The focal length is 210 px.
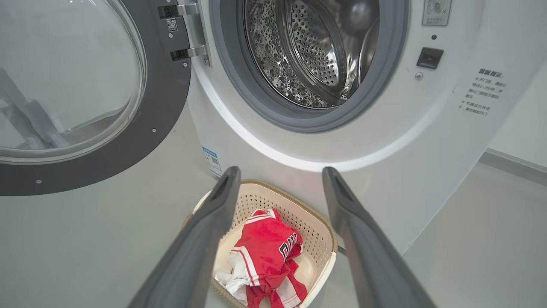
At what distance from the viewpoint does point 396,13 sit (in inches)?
8.41

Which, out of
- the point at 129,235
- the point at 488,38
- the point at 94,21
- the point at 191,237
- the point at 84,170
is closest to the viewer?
the point at 191,237

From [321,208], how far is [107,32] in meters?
0.465

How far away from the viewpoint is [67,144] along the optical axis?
32.3 cm

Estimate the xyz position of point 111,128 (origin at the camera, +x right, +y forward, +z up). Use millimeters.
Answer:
(-277, 361, 40)

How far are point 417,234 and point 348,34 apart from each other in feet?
1.645

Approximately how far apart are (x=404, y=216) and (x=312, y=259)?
231 millimetres

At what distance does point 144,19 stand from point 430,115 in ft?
1.384

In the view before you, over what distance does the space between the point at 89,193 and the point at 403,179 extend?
2.819 ft

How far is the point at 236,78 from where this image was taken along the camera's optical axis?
40.8 centimetres

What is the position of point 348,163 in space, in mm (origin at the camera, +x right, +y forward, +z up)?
(129, 349, -19)

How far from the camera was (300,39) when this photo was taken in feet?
2.090

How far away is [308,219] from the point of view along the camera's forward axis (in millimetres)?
441

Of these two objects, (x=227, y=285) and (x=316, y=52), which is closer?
(x=227, y=285)

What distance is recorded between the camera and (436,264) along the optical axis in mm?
477

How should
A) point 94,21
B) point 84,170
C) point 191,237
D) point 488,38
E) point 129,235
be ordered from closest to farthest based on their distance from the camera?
point 191,237
point 488,38
point 94,21
point 84,170
point 129,235

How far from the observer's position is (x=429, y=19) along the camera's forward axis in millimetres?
201

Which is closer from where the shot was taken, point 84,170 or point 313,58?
point 84,170

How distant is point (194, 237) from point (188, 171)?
2.339ft

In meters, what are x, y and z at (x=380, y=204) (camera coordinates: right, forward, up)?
(0.179, 0.343, -0.087)

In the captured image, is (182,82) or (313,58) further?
(313,58)

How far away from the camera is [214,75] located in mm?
436

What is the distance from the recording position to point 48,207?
2.042 ft
